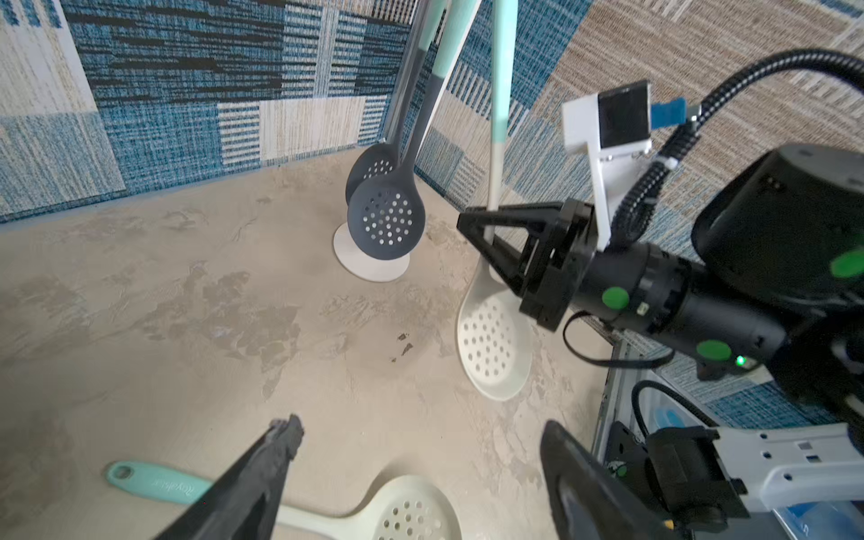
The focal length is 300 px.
Is the upright skimmer at x=493, y=341 positioned to the left or right of the gripper in this frame? -> right
remaining fingertip advance to the upright skimmer at x=493, y=341? Report lengths in cm. Digits only. -> 16.1
